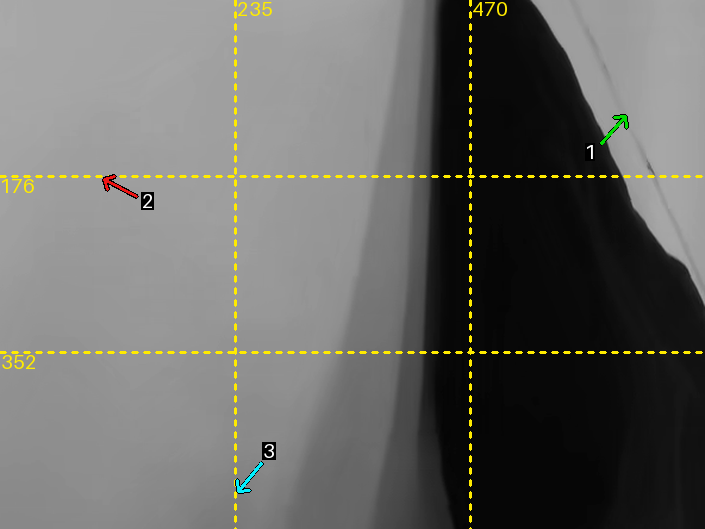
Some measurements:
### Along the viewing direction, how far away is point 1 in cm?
47.1 cm

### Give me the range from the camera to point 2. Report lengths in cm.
13.6 cm

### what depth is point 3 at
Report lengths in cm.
15.9 cm

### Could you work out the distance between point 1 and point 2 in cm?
40.9 cm

